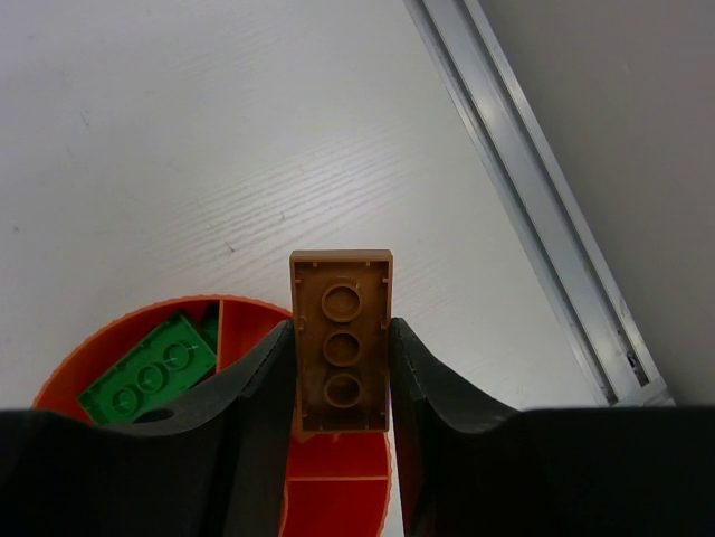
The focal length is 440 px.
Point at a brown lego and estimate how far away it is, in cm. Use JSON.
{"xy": [341, 288], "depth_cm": 14.6}
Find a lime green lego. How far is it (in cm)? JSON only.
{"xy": [172, 358], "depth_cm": 20.3}
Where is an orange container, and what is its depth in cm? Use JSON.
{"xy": [329, 459], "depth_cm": 19.9}
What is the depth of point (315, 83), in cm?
28.9
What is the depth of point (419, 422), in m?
0.074
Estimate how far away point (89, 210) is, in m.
0.263
